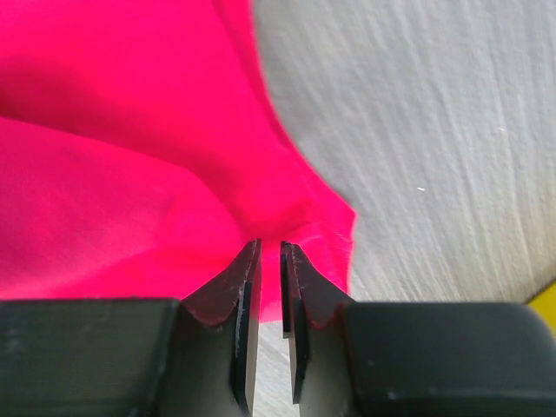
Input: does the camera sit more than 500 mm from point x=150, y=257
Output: no
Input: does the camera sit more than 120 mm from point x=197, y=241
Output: yes
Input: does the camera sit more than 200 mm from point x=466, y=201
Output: yes
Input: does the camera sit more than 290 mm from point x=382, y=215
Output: no
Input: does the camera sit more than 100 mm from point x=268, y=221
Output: yes
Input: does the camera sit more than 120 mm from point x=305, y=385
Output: no
